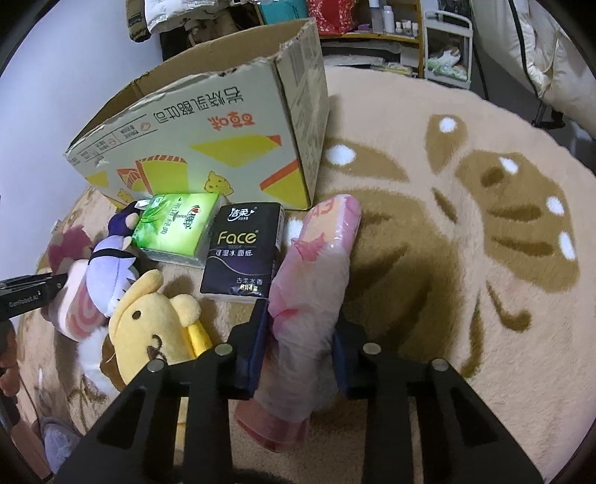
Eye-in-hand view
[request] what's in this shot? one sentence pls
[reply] A two-jaw gripper is reaching for a pink and white wrapped bundle on a fuzzy beige blanket, with plush toys, two tissue packs and a cardboard box nearby.
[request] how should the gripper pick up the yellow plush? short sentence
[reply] Close gently around its soft body and lift it clear of the toys beside it.
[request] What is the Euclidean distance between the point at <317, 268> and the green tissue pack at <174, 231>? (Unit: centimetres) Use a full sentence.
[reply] The point at <317, 268> and the green tissue pack at <174, 231> are 10.3 centimeters apart.
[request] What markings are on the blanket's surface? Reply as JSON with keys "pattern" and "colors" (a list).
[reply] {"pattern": "large floral or leaf-like shapes with spots", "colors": ["brown", "white"]}
